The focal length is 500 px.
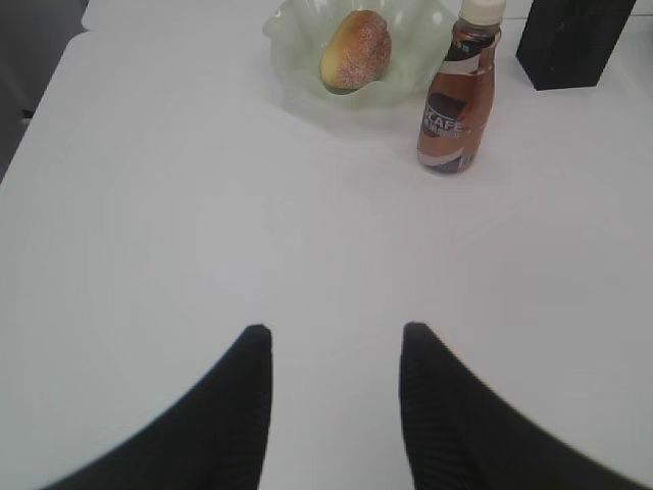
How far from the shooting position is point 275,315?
14.67 inches

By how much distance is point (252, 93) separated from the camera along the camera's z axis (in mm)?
539

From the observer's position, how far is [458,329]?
1.207 feet

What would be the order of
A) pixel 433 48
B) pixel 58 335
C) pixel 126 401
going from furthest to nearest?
pixel 433 48 > pixel 58 335 > pixel 126 401

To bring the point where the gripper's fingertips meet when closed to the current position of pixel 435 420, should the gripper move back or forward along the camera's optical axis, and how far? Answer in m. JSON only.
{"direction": "back", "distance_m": 0.032}

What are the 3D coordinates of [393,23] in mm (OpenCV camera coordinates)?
(78, -240, 592)

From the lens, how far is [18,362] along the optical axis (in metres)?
0.348

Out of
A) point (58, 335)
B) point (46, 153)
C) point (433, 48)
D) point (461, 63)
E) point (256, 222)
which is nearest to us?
point (58, 335)

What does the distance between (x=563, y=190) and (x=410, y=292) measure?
0.605 feet

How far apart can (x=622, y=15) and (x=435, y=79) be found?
226mm

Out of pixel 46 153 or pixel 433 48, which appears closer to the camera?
pixel 46 153

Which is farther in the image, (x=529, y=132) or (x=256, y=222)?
(x=529, y=132)

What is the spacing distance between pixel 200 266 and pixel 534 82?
15.99 inches

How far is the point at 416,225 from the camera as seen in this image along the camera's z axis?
42.8 cm

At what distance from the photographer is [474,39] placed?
0.375m

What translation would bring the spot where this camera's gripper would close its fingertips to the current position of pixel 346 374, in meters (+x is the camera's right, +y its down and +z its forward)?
(0.011, 0.068, 0.225)

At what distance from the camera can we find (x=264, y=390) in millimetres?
108

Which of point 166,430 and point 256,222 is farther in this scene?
point 256,222

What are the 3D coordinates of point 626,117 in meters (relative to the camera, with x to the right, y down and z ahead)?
(0.308, -0.113, 0.519)

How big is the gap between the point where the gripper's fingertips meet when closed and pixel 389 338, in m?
0.250

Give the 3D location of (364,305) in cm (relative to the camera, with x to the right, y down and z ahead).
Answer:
(2.9, 5.8, 37.9)

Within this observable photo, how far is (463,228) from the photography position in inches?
16.84

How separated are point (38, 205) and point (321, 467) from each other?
0.323 m

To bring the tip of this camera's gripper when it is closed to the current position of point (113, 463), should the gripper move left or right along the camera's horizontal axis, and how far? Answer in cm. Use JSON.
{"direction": "left", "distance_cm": 3.0}

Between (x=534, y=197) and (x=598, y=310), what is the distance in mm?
115

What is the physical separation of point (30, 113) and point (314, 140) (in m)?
1.265

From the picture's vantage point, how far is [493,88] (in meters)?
0.410
